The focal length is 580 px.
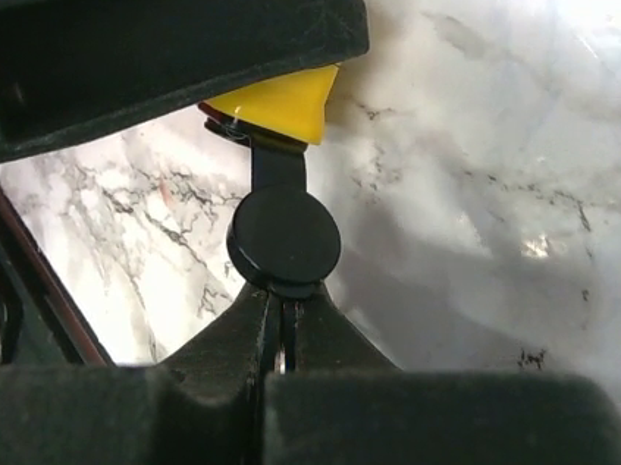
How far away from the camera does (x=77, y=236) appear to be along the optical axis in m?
0.289

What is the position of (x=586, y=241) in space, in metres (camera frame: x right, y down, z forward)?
(0.054, 0.002, 0.113)

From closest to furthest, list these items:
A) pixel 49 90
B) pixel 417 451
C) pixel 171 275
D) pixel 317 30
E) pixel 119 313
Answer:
1. pixel 417 451
2. pixel 49 90
3. pixel 317 30
4. pixel 171 275
5. pixel 119 313

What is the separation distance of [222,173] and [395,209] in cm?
7.5

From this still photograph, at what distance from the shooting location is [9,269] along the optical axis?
366 millimetres

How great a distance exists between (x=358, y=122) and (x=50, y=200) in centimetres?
22.3

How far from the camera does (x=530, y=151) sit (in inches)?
4.71

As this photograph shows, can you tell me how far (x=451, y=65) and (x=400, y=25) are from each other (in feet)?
0.063

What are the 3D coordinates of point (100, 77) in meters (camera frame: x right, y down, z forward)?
(-0.038, -0.028, 0.102)

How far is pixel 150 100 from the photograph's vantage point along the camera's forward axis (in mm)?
102

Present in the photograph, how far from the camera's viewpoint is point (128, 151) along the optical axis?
24.7cm

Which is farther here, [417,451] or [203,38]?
[203,38]

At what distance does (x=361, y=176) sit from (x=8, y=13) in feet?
0.301

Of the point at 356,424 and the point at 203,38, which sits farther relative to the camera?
the point at 203,38

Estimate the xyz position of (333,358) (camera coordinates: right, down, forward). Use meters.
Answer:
(0.003, 0.018, 0.084)

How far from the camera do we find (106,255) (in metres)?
0.267

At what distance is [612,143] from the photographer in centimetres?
10.8

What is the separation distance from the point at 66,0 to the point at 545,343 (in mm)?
112

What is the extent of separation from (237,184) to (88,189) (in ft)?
0.386

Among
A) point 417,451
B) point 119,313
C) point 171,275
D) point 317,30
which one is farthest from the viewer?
point 119,313

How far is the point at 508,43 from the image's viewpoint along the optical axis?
0.398 feet

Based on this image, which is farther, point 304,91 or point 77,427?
point 304,91

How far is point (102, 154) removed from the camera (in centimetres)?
26.5
